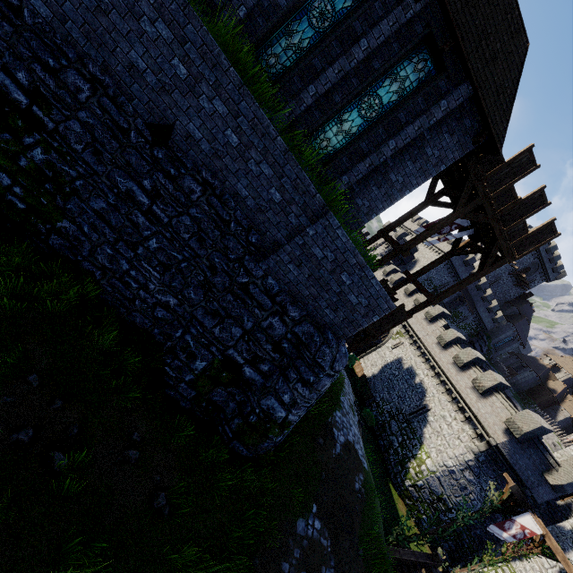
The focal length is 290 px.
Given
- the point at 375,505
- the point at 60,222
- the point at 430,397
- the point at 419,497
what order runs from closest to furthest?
the point at 60,222, the point at 375,505, the point at 419,497, the point at 430,397

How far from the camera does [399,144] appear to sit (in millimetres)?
10078

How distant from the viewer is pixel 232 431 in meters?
8.48

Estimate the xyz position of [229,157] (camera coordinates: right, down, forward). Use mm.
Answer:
(-1253, -2852, 6316)

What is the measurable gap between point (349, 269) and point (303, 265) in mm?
1218

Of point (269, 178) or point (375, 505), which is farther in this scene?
point (375, 505)

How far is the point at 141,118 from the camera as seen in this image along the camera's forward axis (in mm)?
5930

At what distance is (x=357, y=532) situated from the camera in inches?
411

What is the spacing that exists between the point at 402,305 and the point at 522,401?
2514 inches

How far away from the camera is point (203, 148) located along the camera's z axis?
622 centimetres

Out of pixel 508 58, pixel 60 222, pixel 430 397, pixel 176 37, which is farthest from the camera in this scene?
pixel 430 397

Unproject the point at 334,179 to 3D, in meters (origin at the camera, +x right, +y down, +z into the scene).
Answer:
(1.80, -4.01, 10.75)

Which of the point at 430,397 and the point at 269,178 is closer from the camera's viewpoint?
the point at 269,178

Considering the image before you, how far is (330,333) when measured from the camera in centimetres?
838

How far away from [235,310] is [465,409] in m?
24.8

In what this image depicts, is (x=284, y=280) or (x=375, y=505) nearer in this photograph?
(x=284, y=280)

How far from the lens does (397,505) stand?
2139 cm

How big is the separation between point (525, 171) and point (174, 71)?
14.8 m

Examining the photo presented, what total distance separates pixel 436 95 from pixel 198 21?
26.7 ft

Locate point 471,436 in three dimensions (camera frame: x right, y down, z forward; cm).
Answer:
(1434, 1163, 2222)

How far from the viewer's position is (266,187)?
6.63 meters

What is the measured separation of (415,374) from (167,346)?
2815cm

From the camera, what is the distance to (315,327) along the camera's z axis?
8.30 meters
